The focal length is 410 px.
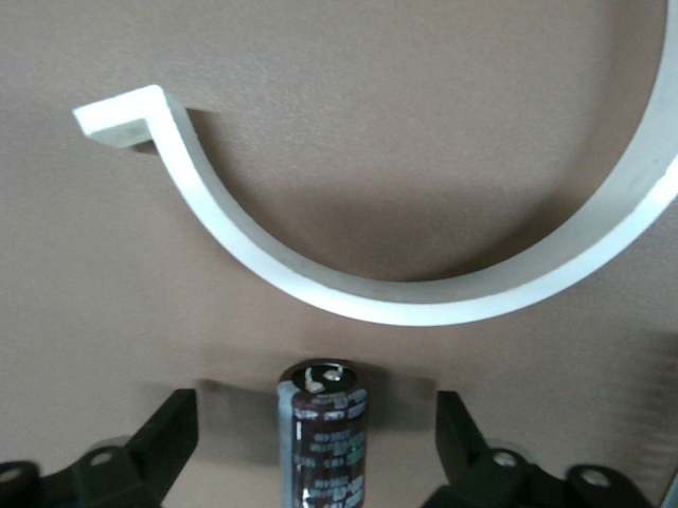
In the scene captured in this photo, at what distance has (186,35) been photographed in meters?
0.130

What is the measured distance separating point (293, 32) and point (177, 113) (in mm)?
45

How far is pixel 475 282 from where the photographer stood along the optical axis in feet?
0.432

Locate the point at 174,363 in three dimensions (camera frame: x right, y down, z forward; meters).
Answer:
(-0.062, 0.039, 0.152)

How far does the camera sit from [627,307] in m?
0.141

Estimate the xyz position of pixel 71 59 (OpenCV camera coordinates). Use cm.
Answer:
(-8.8, -6.5, 13.3)

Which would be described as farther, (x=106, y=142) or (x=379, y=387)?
(x=379, y=387)

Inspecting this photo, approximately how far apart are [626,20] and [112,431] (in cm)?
22.7

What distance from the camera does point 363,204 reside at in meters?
0.138

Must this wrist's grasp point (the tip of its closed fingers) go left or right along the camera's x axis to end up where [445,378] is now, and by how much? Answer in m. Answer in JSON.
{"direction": "right", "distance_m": 0.048}

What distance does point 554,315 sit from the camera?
14.3 centimetres

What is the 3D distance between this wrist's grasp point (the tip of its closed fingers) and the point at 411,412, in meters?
0.038

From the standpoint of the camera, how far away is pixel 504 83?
129mm

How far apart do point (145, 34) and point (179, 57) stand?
0.013 m

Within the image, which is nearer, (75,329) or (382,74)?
(382,74)

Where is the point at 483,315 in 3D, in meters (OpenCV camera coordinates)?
(0.041, 0.017, 0.120)

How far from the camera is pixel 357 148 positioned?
135 millimetres

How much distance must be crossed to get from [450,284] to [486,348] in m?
0.030

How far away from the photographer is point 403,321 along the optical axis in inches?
4.76

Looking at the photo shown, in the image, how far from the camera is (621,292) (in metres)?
0.140

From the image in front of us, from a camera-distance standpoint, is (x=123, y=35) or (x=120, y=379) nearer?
(x=123, y=35)

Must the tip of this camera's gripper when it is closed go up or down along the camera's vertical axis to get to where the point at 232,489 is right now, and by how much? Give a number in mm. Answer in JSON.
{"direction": "down", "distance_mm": 29}

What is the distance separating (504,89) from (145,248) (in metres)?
0.131

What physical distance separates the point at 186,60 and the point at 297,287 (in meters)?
0.082

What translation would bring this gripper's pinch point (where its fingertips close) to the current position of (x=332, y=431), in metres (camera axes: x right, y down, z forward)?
(0.007, -0.009, -0.039)
